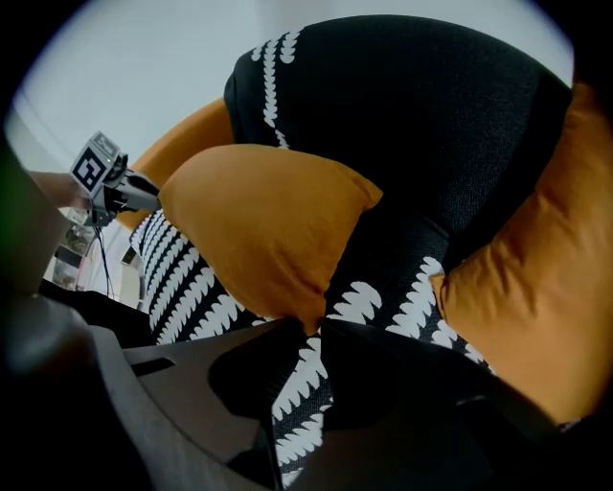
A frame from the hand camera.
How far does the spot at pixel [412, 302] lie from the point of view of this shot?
0.147m from the camera.
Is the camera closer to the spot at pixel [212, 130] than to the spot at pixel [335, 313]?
No.
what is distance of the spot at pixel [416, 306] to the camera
It's 0.144m away.
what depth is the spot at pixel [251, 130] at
Roughly 0.332m.
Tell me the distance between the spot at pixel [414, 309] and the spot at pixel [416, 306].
Around 0.004m, point to point.
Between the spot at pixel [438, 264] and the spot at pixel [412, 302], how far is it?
0.069m or so.
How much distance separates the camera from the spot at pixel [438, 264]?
That's 0.160m.
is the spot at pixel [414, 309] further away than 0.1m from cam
Yes.
